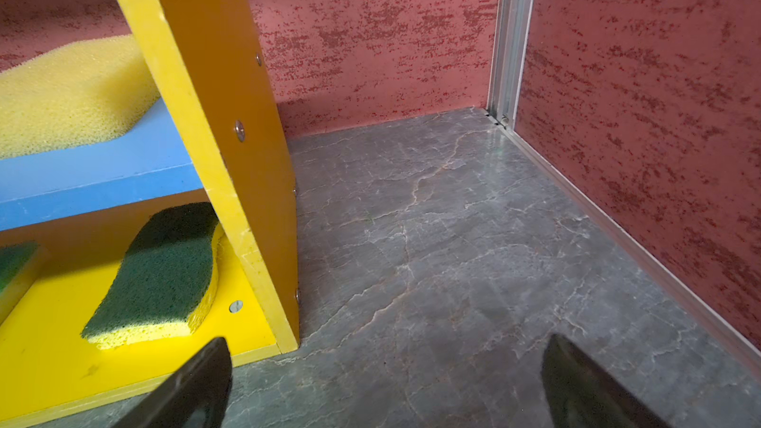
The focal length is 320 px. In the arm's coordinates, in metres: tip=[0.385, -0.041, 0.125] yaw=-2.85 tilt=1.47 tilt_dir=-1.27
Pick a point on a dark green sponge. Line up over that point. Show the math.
Dark green sponge: pixel (158, 273)
Going straight down, the gripper lands: below the image
Error right in the image ~ -0.167 m
Error up in the image ~ 0.108 m
Image right, in the arm's axes = (cos(yaw), sin(yaw)) = (cos(-2.85), sin(-2.85)) = (-0.958, -0.287)
Image up, in the arm's axes = (-sin(yaw), cos(yaw)) = (0.287, -0.958)
Move = error right * image right + error up * image up = -0.167 * (-0.958, -0.287) + 0.108 * (0.287, -0.958) = (0.191, -0.056) m
Target = tip + move = (0.385, -0.041) + (0.191, -0.056) = (0.576, -0.097) m
Distance to move = sqrt(0.191**2 + (-0.056)**2) = 0.199 m
Lined up before moving (within 0.02 m)? 0.199 >= 0.02, so no
